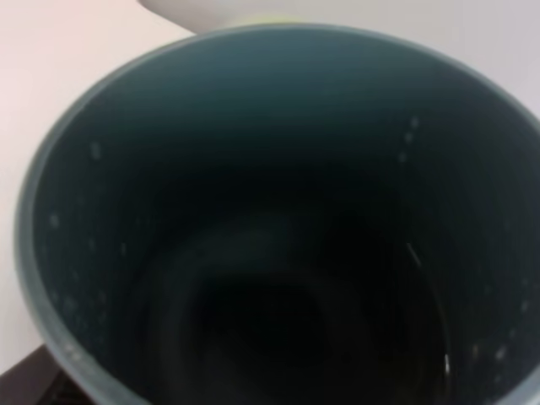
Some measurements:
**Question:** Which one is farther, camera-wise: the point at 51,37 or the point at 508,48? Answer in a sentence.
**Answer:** The point at 51,37 is farther.

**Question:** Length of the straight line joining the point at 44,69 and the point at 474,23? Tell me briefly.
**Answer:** About 34.8 cm apart.

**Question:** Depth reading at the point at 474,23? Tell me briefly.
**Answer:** Roughly 39.3 cm from the viewpoint.

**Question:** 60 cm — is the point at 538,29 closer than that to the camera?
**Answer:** yes

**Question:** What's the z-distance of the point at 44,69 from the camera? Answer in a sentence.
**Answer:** It's 43.0 cm away.

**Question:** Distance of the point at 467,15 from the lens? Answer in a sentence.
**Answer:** I'd say 39.3 cm.

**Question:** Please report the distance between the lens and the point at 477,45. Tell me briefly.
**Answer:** Maybe 40.2 cm.

